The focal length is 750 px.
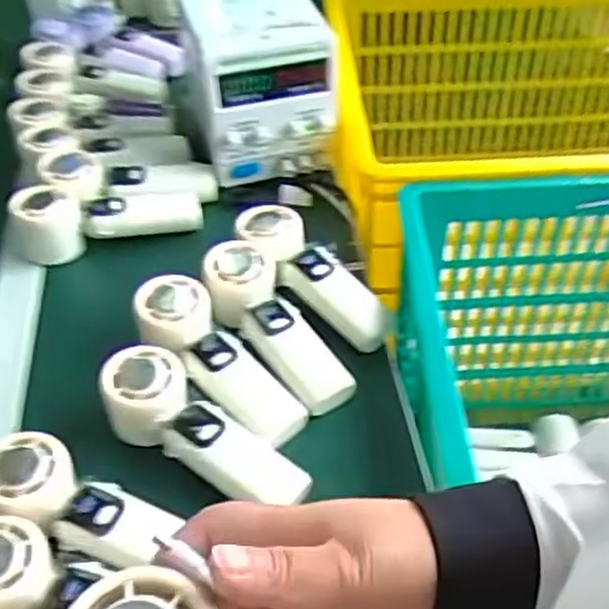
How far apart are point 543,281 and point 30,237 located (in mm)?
509

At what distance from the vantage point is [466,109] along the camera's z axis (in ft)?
3.781

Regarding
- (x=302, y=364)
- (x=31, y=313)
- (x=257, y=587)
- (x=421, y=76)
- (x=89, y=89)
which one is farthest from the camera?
(x=421, y=76)

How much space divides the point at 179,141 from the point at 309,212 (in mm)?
179

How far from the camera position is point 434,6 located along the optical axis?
1.052 meters

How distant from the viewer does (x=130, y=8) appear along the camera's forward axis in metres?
1.084

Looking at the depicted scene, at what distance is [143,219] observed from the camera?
0.721m

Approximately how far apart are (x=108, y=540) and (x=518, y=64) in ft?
3.037

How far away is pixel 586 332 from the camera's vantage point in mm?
837

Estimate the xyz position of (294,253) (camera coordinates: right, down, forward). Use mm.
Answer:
(-8, -44, 649)

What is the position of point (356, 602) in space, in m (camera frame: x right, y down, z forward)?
(0.020, 0.112, 0.278)

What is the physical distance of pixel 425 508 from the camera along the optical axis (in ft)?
0.997

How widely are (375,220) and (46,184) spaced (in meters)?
0.315

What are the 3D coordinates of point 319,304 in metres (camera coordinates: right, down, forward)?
(0.012, 0.000, 0.623)

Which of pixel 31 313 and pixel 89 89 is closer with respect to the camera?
pixel 31 313

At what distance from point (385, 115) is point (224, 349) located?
66.6 centimetres

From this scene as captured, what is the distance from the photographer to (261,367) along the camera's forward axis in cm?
57.4

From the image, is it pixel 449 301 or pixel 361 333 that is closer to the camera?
pixel 361 333

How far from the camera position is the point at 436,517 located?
0.301 meters

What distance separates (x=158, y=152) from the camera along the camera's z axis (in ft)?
2.599

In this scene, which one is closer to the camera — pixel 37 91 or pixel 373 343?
pixel 373 343

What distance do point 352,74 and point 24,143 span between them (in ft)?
1.614

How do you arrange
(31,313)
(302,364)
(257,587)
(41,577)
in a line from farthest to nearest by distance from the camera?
(31,313), (302,364), (41,577), (257,587)
